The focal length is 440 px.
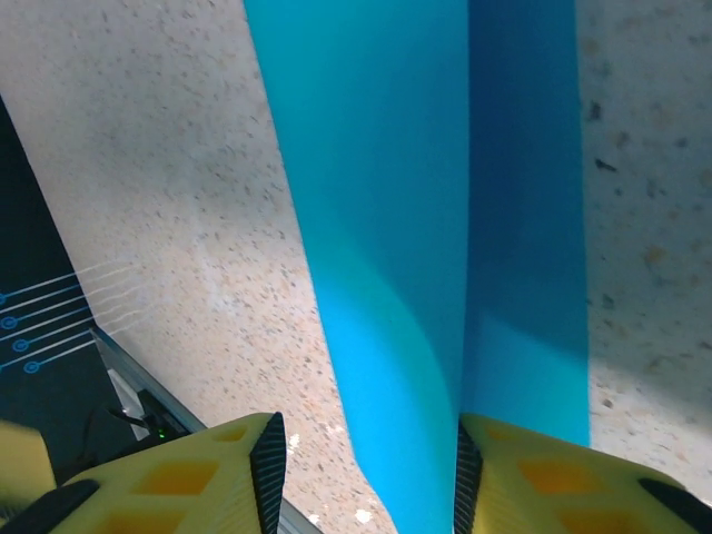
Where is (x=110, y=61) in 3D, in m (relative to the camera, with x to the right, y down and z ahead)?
(-0.134, -0.114, 0.233)

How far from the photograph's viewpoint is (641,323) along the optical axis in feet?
0.289

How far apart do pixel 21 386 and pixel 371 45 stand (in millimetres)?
744

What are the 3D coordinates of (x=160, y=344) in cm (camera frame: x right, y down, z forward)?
(-17.3, 6.4, 38.2)

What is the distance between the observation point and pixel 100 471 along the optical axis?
0.066 metres

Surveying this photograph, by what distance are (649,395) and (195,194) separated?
20.1 centimetres

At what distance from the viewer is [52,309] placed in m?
0.631

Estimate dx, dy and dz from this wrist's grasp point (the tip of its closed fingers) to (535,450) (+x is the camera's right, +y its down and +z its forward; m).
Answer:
(0.028, -0.005, -0.022)

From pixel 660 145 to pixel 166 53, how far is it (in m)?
0.190

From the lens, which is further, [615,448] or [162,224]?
[162,224]

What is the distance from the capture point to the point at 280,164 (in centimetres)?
15.6

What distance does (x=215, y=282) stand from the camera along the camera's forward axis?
0.241m

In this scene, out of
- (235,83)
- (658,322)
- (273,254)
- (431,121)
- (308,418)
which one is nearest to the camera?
(658,322)

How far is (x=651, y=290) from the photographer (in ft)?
0.278

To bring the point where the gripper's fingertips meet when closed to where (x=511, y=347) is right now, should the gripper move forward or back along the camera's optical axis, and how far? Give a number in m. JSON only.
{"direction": "forward", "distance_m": 0.020}

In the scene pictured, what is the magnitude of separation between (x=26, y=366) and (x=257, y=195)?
2.128 ft

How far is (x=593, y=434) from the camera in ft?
0.346

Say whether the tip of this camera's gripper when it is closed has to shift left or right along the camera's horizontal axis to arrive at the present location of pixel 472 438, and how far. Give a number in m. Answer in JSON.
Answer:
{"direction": "right", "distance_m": 0.018}

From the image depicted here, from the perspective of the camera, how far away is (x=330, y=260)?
156 millimetres

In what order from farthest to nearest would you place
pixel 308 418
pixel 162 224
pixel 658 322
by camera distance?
pixel 162 224
pixel 308 418
pixel 658 322

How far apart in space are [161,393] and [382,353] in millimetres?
388

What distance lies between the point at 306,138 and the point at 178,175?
11.2 cm

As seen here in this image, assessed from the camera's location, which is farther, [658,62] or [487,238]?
[487,238]

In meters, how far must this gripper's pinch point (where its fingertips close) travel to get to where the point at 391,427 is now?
0.081

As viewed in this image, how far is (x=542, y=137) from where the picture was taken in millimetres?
88

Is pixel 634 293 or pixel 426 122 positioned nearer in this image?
pixel 634 293

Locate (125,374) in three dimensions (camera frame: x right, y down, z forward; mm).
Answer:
(-316, 140, 587)
